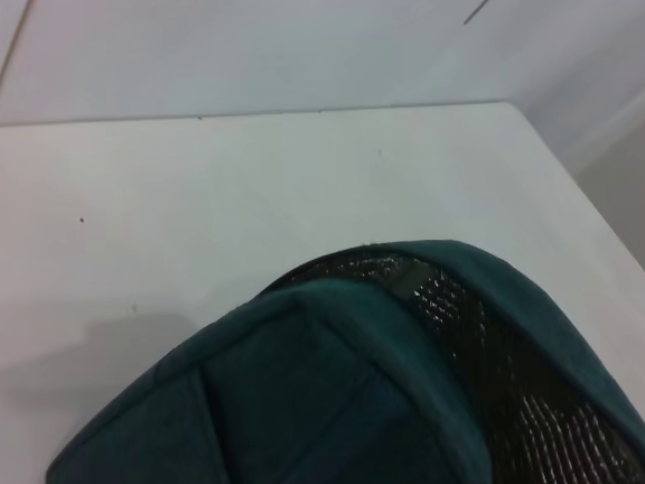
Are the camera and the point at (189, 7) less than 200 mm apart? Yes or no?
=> No.
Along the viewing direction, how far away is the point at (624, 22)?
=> The distance between the lens and the point at (624, 22) is 781 mm.
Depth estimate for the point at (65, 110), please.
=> The image puts the point at (65, 110) at a depth of 399 mm.
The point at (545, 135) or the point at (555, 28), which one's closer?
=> Checking the point at (555, 28) against the point at (545, 135), the one with less depth is the point at (555, 28).
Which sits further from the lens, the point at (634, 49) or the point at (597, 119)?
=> Looking at the point at (597, 119) and the point at (634, 49), the one further back is the point at (597, 119).
